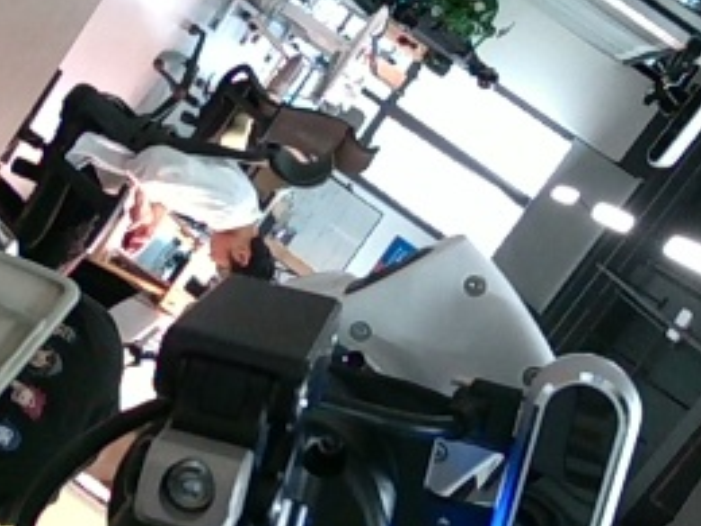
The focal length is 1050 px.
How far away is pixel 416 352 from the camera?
0.874 ft

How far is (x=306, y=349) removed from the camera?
0.658ft

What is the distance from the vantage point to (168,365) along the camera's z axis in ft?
0.651

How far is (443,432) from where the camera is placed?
248 millimetres

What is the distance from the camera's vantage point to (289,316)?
0.707 feet

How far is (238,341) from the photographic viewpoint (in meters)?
0.199

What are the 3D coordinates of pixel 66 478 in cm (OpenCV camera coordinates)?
(-6.2, 4.7, 22.2)

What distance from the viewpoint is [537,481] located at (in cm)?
24.3

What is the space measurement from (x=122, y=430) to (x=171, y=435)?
2.3cm

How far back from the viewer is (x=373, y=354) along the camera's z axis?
0.871 feet

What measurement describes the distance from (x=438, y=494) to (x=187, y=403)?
0.273 ft

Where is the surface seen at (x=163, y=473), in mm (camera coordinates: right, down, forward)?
(-33, 37, 182)

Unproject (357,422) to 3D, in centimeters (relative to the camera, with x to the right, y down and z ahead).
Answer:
(0.1, 3.6, 23.9)

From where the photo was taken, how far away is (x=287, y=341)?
0.202m
